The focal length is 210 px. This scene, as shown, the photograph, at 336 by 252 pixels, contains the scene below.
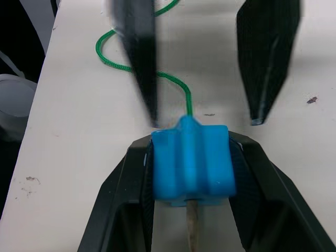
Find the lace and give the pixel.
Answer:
[189, 102]

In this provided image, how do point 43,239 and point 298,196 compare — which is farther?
point 43,239

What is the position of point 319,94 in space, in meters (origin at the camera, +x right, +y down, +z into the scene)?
(0.081, -0.016, 0.109)

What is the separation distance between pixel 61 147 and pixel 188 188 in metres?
0.07

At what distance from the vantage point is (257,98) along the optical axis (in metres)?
0.08

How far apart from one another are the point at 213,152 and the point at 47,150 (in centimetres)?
8.2

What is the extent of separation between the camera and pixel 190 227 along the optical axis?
0.264 feet

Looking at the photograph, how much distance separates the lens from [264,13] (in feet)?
0.25

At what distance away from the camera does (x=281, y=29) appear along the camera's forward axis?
7.0 centimetres

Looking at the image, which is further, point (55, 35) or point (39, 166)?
point (55, 35)

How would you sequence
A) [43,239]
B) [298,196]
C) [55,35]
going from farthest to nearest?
1. [55,35]
2. [43,239]
3. [298,196]

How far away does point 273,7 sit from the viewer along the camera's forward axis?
71 millimetres

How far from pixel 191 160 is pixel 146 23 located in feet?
0.16

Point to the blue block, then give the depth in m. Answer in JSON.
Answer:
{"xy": [193, 160], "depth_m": 0.072}

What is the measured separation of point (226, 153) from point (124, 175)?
0.124 feet

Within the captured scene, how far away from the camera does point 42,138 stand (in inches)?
4.18

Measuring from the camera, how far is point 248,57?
0.279 ft

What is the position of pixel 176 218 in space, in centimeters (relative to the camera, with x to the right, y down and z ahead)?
(0.4, 4.0, 8.6)

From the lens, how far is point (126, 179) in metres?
0.06
